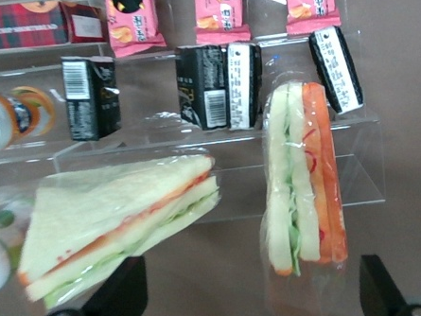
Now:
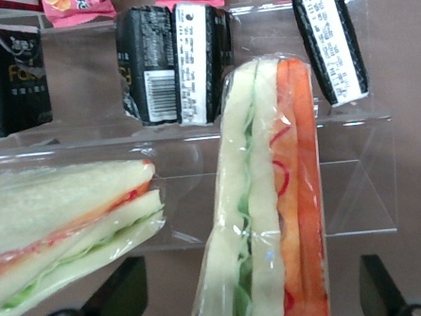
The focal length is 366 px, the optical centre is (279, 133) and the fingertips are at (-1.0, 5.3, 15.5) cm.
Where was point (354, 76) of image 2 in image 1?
[353, 92]
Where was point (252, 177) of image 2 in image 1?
[292, 161]
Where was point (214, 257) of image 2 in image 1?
[275, 209]
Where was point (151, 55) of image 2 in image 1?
[209, 79]
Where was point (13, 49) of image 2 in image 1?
[103, 76]
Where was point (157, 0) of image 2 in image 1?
[199, 33]
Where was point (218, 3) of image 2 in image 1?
[245, 35]
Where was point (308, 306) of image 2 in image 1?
[333, 236]
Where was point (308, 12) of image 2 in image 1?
[321, 49]
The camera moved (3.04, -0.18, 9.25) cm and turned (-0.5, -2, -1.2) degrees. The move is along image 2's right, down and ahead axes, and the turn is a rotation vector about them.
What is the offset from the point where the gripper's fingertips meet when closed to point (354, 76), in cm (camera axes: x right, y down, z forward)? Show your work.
Same point in image 1: (353, 92)
Lens distortion: small, but the parallax is too slight for a reliable depth
Depth by eye ≈ 21.9 cm
Right of the camera = (x - centre x) * depth / focal length = (354 - 279) * 21.9 / 366 = 4.5 cm
Down from the camera = (y - centre y) * depth / focal length = (76 - 133) * 21.9 / 366 = -3.4 cm
From the fingertips = (right, down, depth) - fingertips = (4.5, -3.4, 21.9) - (-1.0, 5.3, 15.5) = (5.5, -8.7, 6.4) cm
If I closed now, would that point be between the fingertips? no
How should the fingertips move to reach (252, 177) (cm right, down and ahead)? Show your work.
Same point in image 1: (292, 161)
Lens distortion: small
Corrected for the turn = (292, 161) rotated by (0.5, 2, 1.2) degrees = (304, 158)
Disparity in x = 304 - 252 = 52 px
Pixels from centre = 304 - 279 = 25 px
Depth = (focal length * move right - pixels from centre * move ahead) / disparity = (366 * 3.04 - 25 * 9.25) / 52 = (1112.64 - 231.25) / 52 = 881.39 / 52 = 16.9 cm
Right of the camera = (x - centre x) * depth / focal length = (252 - 279) * 16.9 / 366 = -1.2 cm
Down from the camera = (y - centre y) * depth / focal length = (177 - 133) * 16.9 / 366 = 2.0 cm
From the fingertips = (right, down, depth) - fingertips = (-1.2, 2.0, 16.9) - (-1.0, 5.3, 15.5) = (-0.2, -3.3, 1.4) cm
If I closed now, would that point be between the fingertips? no
